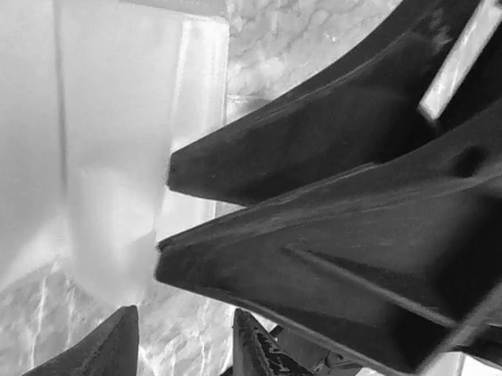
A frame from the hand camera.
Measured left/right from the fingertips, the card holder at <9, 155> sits 0.06 m left.
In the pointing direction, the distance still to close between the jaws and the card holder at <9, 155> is 0.05 m.
